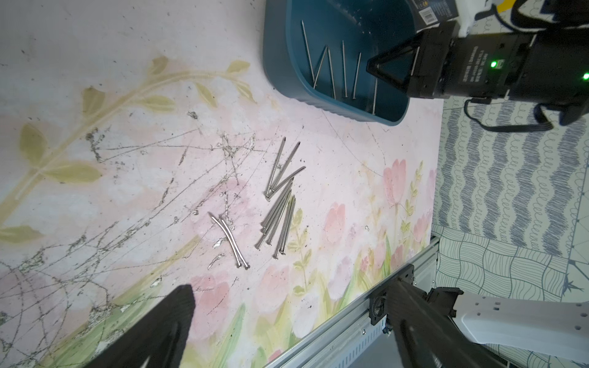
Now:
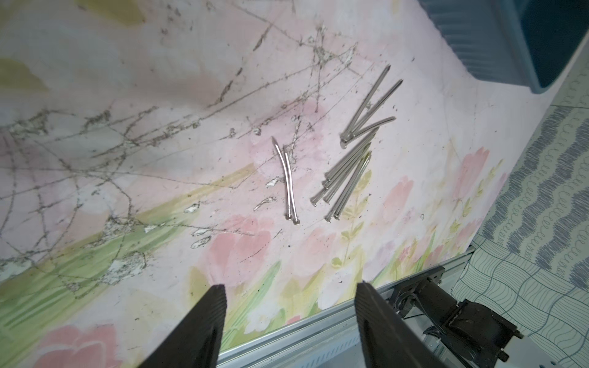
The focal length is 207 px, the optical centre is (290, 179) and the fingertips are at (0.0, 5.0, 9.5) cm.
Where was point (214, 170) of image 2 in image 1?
[168, 249]
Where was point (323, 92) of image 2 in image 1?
[239, 171]
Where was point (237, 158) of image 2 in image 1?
[184, 235]
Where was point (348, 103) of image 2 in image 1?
[262, 170]
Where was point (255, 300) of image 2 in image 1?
[230, 346]
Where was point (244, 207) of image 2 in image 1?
[199, 269]
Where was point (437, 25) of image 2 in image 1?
[309, 104]
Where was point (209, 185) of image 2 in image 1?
[167, 261]
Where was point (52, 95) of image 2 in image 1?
[46, 238]
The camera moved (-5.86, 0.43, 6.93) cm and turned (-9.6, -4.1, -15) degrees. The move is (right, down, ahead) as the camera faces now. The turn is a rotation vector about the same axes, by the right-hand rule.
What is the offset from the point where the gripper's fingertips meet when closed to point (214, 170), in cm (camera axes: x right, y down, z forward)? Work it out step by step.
Same point in image 1: (168, 249)
Lens distortion: small
Corrected for the turn = (168, 249) rotated by (9.6, 4.1, 15) degrees = (182, 181)
Shift in x = 182 - 214 = -32 px
Pixels from centre = 182 - 290 = -108 px
Depth = (focal length * move right - pixels from centre * move ahead) / shift = (207 * (-5.86) - (-108) * 6.93) / (-32) = (-1213.02 - (-748.44)) / (-32) = -464.58 / (-32) = 14.5 cm
Right of the camera = (x - centre x) * depth / focal length = (214 - 290) * 14.5 / 207 = -5.3 cm
Down from the camera = (y - centre y) * depth / focal length = (170 - 179) * 14.5 / 207 = -0.6 cm
Offset = (right, down, depth) - fingertips = (-5.3, -0.6, 14.5) - (0.0, 5.0, 9.5) = (-5.3, -5.6, 5.0) cm
Between the fingers? no
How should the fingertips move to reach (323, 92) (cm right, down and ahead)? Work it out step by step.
Same point in image 1: (239, 171)
Lens distortion: small
Corrected for the turn = (239, 171) rotated by (9.6, 4.1, 15) degrees = (262, 125)
Shift in x = 262 - 323 = -61 px
Pixels from centre = 262 - 290 = -28 px
Depth = (focal length * move right - pixels from centre * move ahead) / shift = (207 * (-5.86) - (-28) * 6.93) / (-61) = (-1213.02 - (-194.04)) / (-61) = -1018.98 / (-61) = 16.7 cm
Right of the camera: about 2.7 cm
Down from the camera: about -6.6 cm
Offset = (right, down, depth) - fingertips = (2.7, -6.6, 16.7) - (0.0, 5.0, 9.5) = (2.7, -11.6, 7.2) cm
Between the fingers? no
